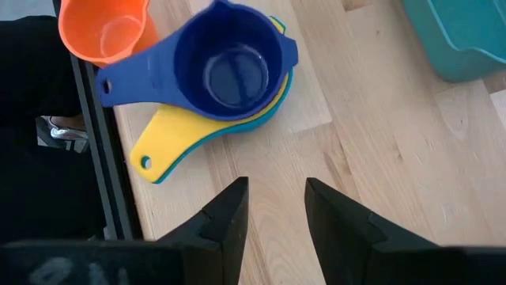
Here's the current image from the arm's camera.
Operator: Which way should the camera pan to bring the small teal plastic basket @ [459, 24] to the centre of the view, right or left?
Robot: right
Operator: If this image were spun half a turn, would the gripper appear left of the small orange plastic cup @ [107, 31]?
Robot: yes
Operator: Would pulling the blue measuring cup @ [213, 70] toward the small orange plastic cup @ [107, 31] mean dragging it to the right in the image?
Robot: no
